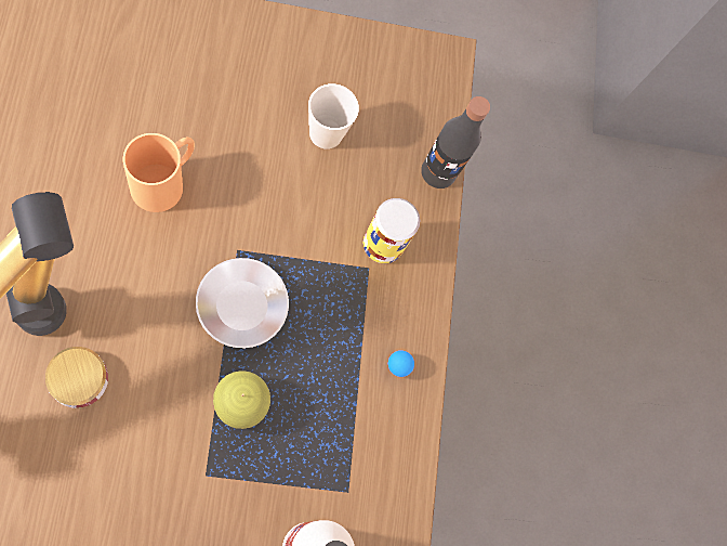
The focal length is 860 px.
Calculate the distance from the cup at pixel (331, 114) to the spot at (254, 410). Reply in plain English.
The direct distance between the cup at pixel (331, 114) and the spot at (254, 410) works out to 0.51 meters.
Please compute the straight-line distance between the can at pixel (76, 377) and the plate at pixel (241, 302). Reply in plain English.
The real-world distance between the can at pixel (76, 377) and the plate at pixel (241, 302) is approximately 0.27 meters.
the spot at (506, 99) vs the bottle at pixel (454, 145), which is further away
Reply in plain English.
Of the spot at (506, 99) and the bottle at pixel (454, 145), the more distant from the viewpoint is the spot at (506, 99).
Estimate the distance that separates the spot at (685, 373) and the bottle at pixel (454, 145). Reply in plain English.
The actual distance between the spot at (685, 373) and the bottle at pixel (454, 145) is close to 1.34 meters.
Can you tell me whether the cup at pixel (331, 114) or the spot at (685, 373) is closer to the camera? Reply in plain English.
When the cup at pixel (331, 114) and the spot at (685, 373) are compared by distance to the camera, the closer is the cup at pixel (331, 114).
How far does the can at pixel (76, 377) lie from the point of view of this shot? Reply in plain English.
The z-distance from the camera to the can at pixel (76, 377) is 1.21 meters.
